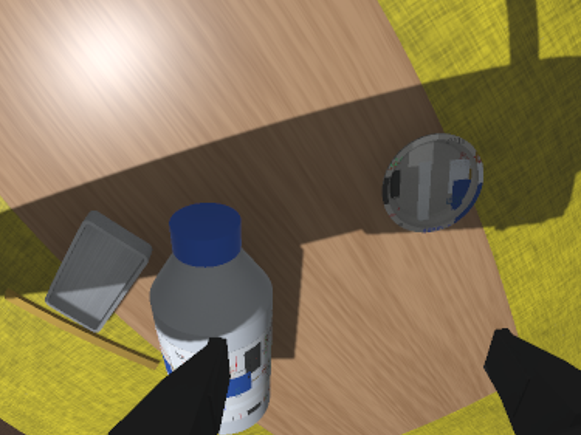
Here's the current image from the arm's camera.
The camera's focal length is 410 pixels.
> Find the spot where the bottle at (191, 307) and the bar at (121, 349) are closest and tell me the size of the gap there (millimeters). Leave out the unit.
25
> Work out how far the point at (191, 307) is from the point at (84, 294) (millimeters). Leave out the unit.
103
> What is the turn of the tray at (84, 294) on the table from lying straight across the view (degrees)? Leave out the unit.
51
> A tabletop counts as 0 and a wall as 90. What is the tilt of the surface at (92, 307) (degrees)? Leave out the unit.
1
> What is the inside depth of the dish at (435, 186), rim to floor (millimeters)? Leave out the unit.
6
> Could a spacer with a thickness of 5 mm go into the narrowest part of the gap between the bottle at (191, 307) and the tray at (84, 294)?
Yes.
